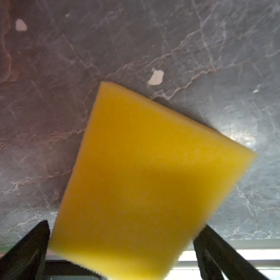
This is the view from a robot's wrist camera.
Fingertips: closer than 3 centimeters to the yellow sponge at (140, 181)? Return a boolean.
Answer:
false
